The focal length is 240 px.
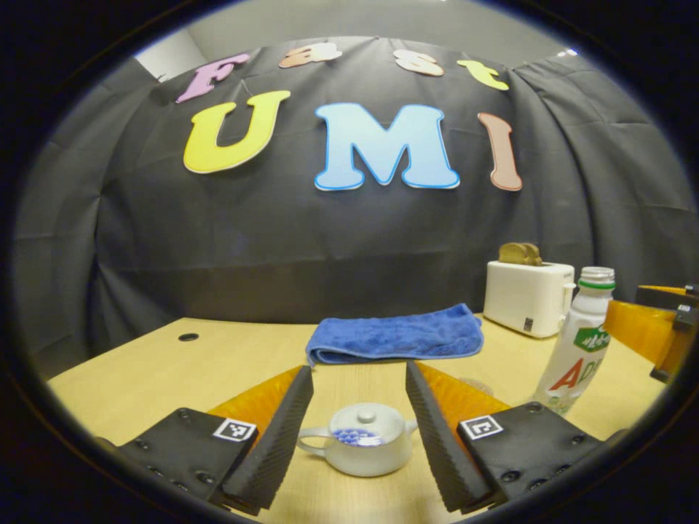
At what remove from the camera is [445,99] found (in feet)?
1.829

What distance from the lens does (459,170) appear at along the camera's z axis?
0.585 m

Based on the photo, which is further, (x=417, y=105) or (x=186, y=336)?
(x=417, y=105)

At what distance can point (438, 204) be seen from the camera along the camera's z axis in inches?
23.94

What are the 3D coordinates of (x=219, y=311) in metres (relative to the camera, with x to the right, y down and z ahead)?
(-0.420, 0.175, 0.661)

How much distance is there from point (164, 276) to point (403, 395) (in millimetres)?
813

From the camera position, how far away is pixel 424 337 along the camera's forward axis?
43.6 centimetres

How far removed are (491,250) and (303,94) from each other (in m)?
0.839

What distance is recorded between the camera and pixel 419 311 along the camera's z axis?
2.135 ft

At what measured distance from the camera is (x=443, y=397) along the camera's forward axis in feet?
0.302

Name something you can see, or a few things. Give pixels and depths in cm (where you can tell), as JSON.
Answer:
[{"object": "folded blue towel", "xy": [397, 335], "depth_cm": 46.5}, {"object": "small white teapot", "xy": [361, 440]}, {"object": "white water bottle", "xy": [579, 349]}, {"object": "table", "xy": [179, 371], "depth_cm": 32.4}, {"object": "white toaster", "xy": [528, 297], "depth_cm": 38.8}]

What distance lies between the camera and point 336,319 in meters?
0.617

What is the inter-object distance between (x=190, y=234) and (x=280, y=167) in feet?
1.210

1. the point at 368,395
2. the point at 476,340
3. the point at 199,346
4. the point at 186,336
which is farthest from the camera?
the point at 186,336

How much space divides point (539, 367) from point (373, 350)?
1.059 feet

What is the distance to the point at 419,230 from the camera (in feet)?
2.037

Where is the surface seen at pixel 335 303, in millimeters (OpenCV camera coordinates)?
(-41, 131, 653)

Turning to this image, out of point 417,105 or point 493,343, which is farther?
point 417,105
